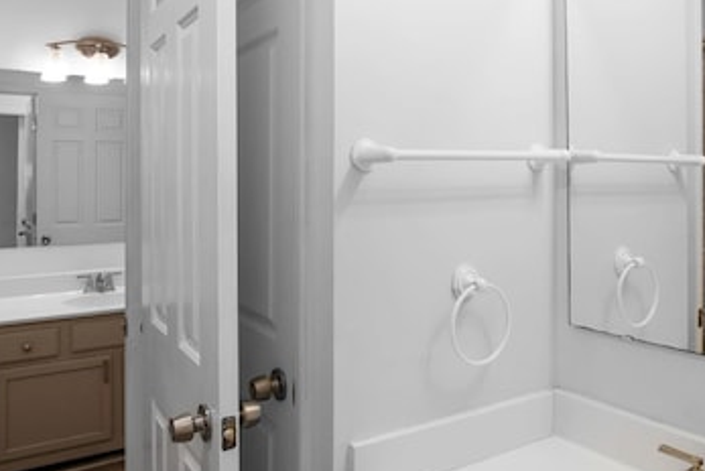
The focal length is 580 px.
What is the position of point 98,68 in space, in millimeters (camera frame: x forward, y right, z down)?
(3346, -1518, -1005)

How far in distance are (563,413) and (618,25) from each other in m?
0.86

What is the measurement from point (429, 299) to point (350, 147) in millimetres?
348

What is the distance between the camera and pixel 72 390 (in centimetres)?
285

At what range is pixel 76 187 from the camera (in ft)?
11.1

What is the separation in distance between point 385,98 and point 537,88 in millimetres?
426

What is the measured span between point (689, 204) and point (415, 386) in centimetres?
62

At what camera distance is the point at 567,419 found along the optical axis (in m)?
1.37

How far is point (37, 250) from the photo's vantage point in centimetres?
327

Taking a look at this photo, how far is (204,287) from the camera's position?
41.0 inches

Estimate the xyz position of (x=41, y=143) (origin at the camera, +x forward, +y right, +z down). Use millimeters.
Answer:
(3279, -1797, -541)

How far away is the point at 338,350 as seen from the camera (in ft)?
3.51

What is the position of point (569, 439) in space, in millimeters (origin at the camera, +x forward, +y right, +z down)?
(1367, 479, 443)

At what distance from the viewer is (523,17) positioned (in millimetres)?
1260

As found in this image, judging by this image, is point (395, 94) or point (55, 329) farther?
point (55, 329)

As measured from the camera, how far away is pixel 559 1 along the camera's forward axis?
1.29 m

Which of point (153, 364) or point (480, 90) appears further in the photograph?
point (153, 364)

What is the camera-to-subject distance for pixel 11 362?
2683 millimetres

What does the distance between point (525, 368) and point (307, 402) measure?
20.0 inches

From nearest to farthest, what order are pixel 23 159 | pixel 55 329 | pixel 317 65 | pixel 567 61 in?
1. pixel 317 65
2. pixel 567 61
3. pixel 55 329
4. pixel 23 159

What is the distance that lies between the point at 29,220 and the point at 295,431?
2698mm

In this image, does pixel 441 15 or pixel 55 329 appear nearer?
pixel 441 15

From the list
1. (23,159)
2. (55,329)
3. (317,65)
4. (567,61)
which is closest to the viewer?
(317,65)
